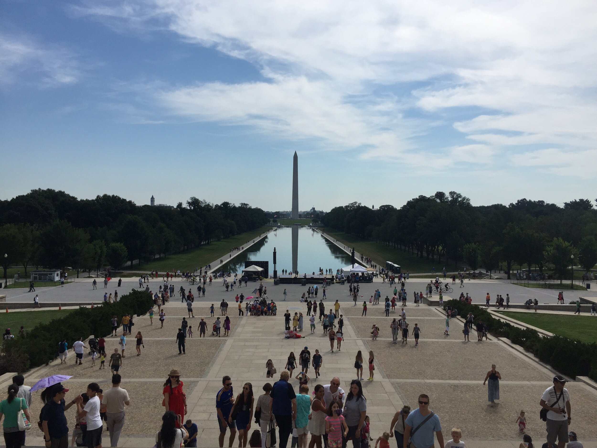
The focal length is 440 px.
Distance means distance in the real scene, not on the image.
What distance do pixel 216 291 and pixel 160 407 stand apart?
27210 millimetres

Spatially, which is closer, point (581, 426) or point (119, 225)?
point (581, 426)

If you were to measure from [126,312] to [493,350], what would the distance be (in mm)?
19837

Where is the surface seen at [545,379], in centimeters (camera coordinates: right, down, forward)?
(896, 564, 1602)

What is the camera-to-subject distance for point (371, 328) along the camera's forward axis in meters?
24.7

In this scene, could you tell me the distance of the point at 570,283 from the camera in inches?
1901

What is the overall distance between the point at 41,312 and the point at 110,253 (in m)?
26.5

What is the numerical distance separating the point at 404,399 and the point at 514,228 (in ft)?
162

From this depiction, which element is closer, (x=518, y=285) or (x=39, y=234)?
(x=518, y=285)

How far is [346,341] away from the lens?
21.6 meters

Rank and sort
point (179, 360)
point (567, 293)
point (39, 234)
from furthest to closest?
1. point (39, 234)
2. point (567, 293)
3. point (179, 360)

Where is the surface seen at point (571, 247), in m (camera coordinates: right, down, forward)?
(30.30, 2.57, 49.03)

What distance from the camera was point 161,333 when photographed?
23250 millimetres

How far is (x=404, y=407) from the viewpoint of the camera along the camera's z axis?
7766 mm

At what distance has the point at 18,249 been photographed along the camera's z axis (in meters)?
51.3

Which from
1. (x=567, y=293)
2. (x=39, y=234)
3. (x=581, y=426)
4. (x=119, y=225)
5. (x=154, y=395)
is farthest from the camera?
(x=119, y=225)

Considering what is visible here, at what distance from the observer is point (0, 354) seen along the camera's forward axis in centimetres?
1662

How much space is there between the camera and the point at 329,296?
123 ft

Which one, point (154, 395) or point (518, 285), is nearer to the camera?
point (154, 395)

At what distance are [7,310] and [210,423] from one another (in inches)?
1099

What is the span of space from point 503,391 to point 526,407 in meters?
1.54

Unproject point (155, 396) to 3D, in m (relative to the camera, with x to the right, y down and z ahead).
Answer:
(-4.45, 5.36, 13.73)

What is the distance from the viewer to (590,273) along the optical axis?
5197 centimetres
